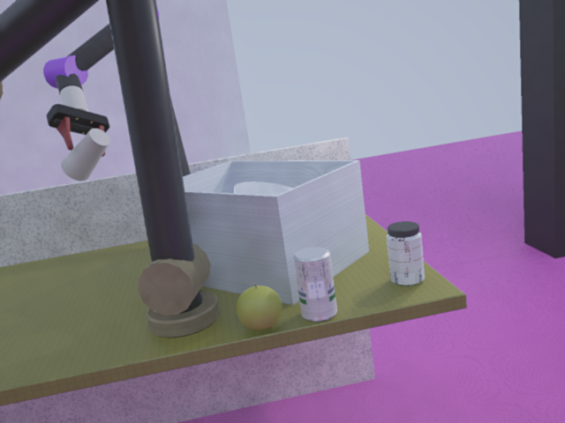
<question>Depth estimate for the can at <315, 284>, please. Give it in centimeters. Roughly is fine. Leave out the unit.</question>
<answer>93</answer>
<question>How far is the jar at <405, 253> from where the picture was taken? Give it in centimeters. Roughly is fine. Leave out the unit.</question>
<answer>101</answer>
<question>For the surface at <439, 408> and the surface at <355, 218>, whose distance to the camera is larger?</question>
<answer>surface at <439, 408></answer>
